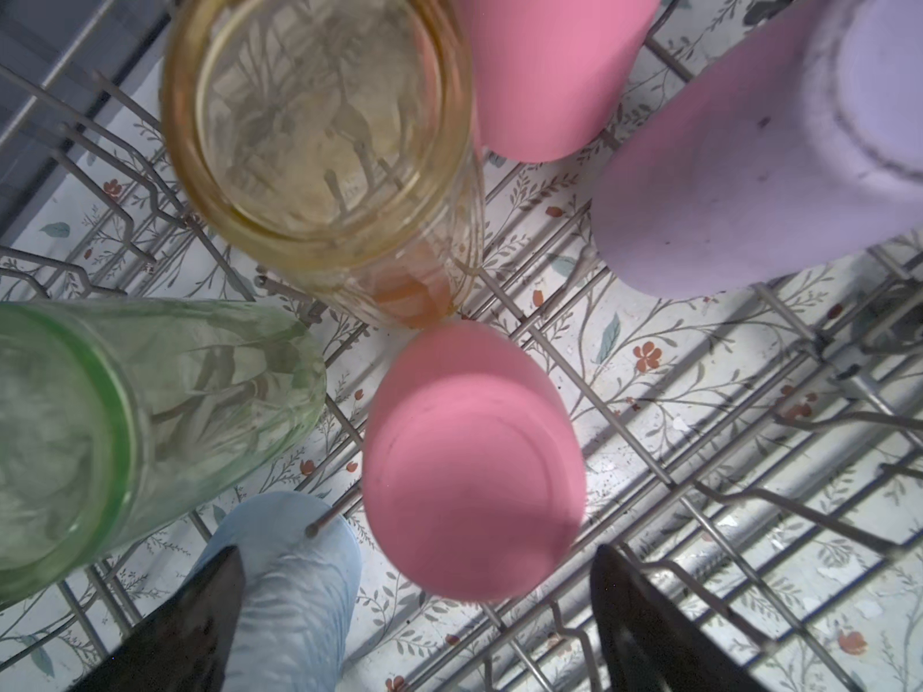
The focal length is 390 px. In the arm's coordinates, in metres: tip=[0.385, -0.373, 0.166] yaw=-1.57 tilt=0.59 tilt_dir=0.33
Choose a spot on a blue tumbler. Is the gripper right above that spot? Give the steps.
Blue tumbler: at (293, 575)
Spot straight below the gripper: (419, 555)
Error right in the picture ≈ -0.063 m
Error up in the picture ≈ -0.033 m
Picture right, in the arm's axes = (cos(yaw), sin(yaw)) = (cos(-1.57), sin(-1.57)) = (0.001, -1.000)
Picture up, in the arm's axes = (-sin(yaw), cos(yaw)) = (1.000, 0.001)
Move = error right × picture right + error up × picture up = -0.063 × (0.001, -1.000) + (-0.033) × (1.000, 0.001) = (-0.033, 0.063) m
New position = tip + move = (0.385, -0.373) + (-0.033, 0.063) = (0.352, -0.310) m
Length of the move = √((-0.033)² + 0.063²) = 0.071 m
Lined up (within 0.02 m)? 0.071 ≥ 0.02, so no
